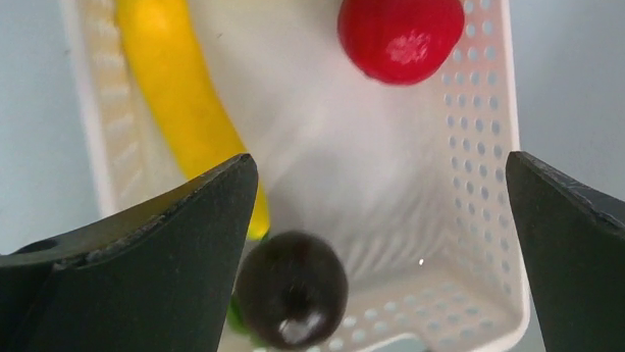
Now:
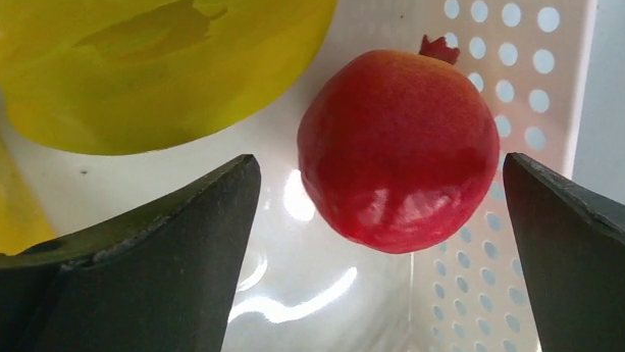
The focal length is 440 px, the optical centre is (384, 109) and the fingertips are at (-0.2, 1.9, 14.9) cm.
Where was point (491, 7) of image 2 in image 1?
out of view
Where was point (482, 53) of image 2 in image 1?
out of view
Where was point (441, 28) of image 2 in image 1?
out of view
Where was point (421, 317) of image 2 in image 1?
[446, 196]
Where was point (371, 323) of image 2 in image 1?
[405, 195]
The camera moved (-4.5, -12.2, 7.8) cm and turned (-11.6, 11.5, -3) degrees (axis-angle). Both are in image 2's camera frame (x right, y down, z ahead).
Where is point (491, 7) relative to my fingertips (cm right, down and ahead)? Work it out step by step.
Match in image 1: out of view, so can't triangulate
Estimated depth: about 17.1 cm
Right of the camera = (x - centre x) * depth / focal length = (491 - 384) * 17.1 / 440 = 4.2 cm
Down from the camera = (y - centre y) * depth / focal length = (7 - 109) * 17.1 / 440 = -4.0 cm
From the fingertips = (right, down, depth) - fingertips = (4.2, -4.0, 17.1) - (-0.2, 1.9, 14.9) = (4.4, -5.9, 2.2) cm
Would the fingertips close on that exact spot? no
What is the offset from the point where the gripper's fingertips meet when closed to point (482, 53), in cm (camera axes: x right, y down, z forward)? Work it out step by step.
Match in image 1: out of view, so can't triangulate
Estimated depth: about 18.0 cm
Right of the camera = (x - centre x) * depth / focal length = (482 - 384) * 18.0 / 440 = 4.0 cm
Down from the camera = (y - centre y) * depth / focal length = (53 - 109) * 18.0 / 440 = -2.3 cm
From the fingertips = (right, down, depth) - fingertips = (4.0, -2.3, 18.0) - (-0.2, 1.9, 14.9) = (4.2, -4.2, 3.1) cm
Would the fingertips close on that exact spot? no
